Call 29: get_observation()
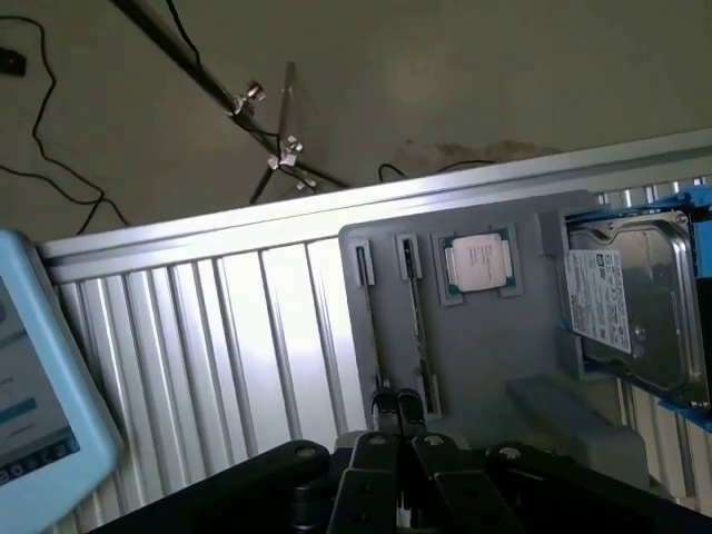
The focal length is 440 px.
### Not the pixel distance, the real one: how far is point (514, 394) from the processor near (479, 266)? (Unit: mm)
102 mm

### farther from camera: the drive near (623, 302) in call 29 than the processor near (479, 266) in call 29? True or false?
false

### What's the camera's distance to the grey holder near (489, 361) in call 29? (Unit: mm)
350 mm

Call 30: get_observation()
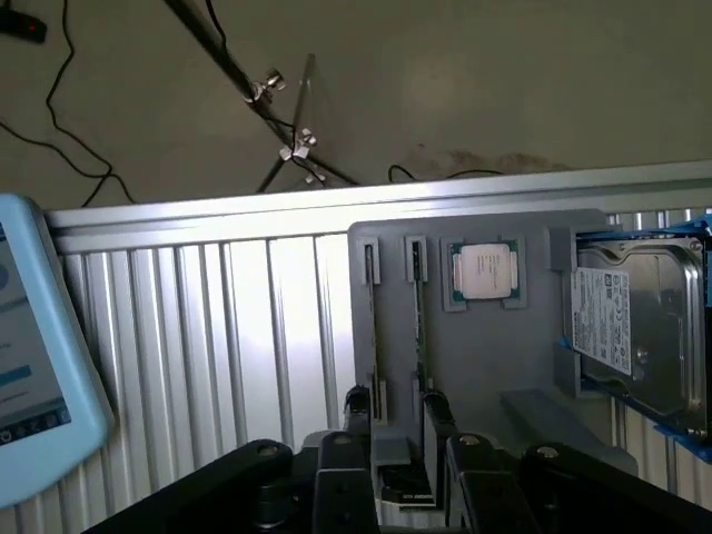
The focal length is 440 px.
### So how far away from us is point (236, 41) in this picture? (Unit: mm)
1237 mm

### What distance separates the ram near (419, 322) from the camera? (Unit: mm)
343 mm

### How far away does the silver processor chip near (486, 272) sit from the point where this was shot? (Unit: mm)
335 mm

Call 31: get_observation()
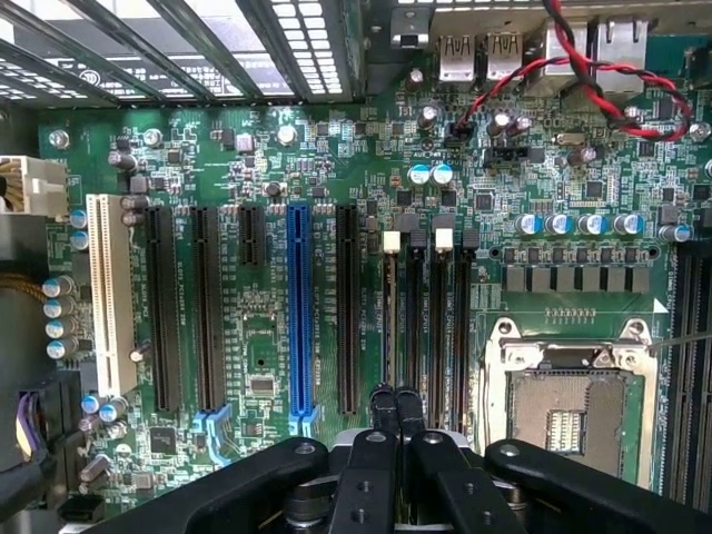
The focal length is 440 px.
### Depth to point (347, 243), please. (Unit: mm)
182 mm

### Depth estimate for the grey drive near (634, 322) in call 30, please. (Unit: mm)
248 mm

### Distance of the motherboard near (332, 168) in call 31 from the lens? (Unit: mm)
187 mm

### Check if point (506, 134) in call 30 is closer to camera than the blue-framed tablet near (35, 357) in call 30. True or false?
false

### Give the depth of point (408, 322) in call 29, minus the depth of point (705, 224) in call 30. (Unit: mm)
145 mm

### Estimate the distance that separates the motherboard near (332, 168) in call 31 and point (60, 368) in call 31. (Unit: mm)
155 mm

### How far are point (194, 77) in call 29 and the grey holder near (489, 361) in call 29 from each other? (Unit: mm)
368 mm

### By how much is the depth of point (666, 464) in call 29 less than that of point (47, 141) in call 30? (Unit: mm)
898 mm

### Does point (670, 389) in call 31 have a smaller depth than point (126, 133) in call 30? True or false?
true

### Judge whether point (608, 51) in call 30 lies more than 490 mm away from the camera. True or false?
true

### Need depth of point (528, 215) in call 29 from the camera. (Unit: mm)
345 mm

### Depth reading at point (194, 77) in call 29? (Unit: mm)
408 mm

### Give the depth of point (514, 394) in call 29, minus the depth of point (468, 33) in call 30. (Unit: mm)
-893 mm

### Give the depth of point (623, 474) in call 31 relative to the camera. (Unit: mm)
194 mm

